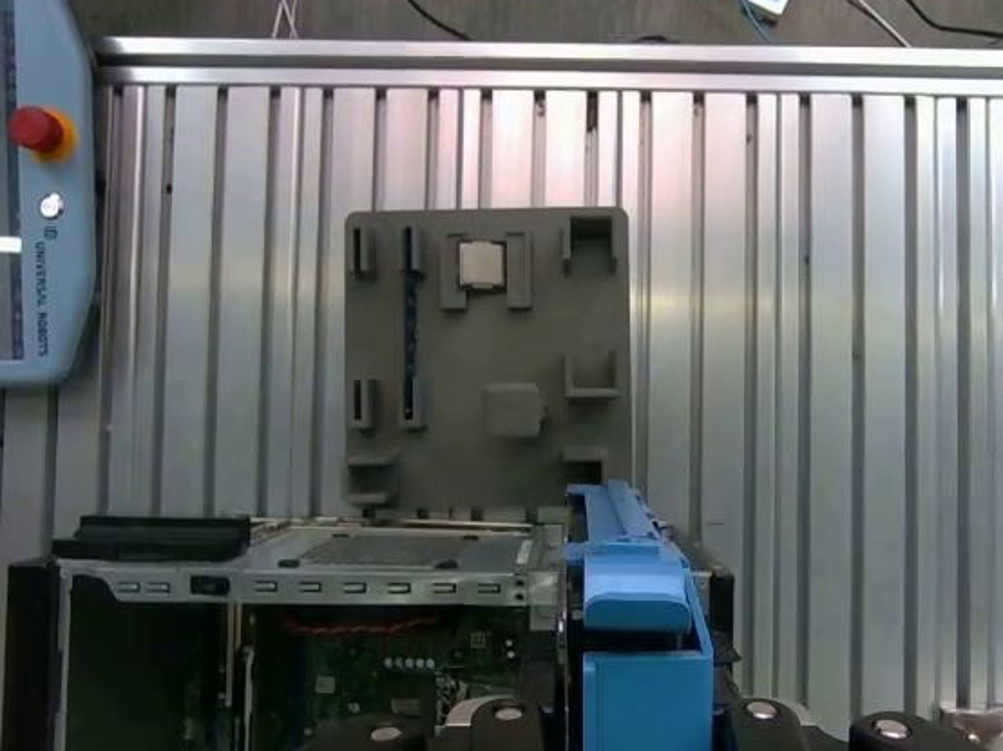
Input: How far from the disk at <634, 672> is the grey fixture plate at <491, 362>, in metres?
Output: Straight line: 0.418m.
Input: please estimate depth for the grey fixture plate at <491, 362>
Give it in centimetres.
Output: It's roughly 52.3cm from the lens.
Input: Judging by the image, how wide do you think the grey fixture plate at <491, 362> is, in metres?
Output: I'd estimate 0.206m.
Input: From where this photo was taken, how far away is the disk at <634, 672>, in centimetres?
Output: That's 11.6cm.
